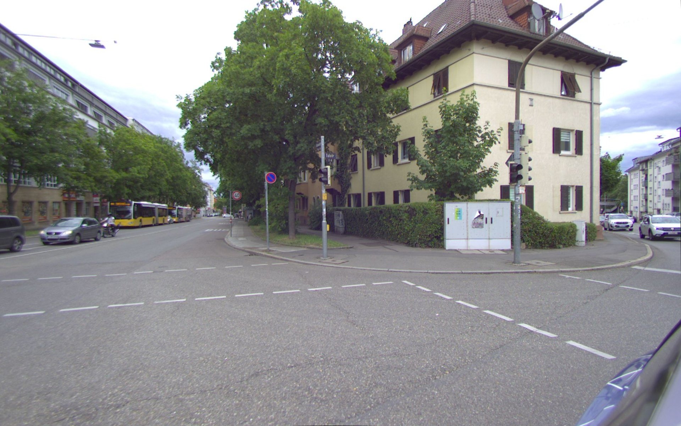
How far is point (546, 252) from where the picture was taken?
11747 mm

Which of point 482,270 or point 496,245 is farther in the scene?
point 496,245

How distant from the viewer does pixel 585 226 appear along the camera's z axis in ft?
47.1

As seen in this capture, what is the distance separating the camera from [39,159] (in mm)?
25756

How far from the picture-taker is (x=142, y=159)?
163 feet

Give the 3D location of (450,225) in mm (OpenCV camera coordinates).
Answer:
(4172, 594, 12830)

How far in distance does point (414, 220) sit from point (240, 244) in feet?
27.5

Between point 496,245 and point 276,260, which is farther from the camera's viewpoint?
point 496,245

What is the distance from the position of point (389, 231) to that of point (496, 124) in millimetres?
6972

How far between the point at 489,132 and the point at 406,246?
534 centimetres

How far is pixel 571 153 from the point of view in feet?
60.8

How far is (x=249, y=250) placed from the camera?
566 inches

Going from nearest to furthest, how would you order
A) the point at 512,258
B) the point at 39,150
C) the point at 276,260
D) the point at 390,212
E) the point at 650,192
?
the point at 512,258 → the point at 276,260 → the point at 390,212 → the point at 39,150 → the point at 650,192

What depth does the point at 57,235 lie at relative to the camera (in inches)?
735

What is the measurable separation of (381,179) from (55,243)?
65.0 ft

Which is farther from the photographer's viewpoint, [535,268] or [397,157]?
[397,157]

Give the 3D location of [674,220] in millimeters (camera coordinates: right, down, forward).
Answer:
(20219, 681, 21019)

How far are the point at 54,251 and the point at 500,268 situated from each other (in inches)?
712

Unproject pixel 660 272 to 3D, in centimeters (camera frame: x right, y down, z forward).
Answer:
(805, 152, 874)

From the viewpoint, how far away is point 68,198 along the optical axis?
44.9m

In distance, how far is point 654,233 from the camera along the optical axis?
21.5 metres

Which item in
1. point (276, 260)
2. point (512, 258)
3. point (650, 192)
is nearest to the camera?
point (512, 258)

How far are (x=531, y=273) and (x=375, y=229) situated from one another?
377 inches
